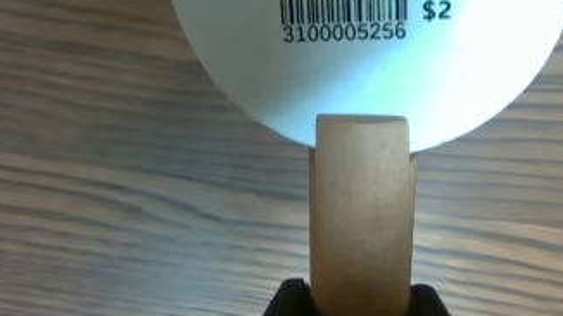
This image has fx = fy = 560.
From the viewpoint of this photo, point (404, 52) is sixty-nine millimetres away.
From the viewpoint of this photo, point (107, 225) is two hundred four millimetres away.
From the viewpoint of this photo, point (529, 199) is one hundred ninety-two millimetres away.
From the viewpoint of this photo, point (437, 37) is sixty-eight millimetres away.
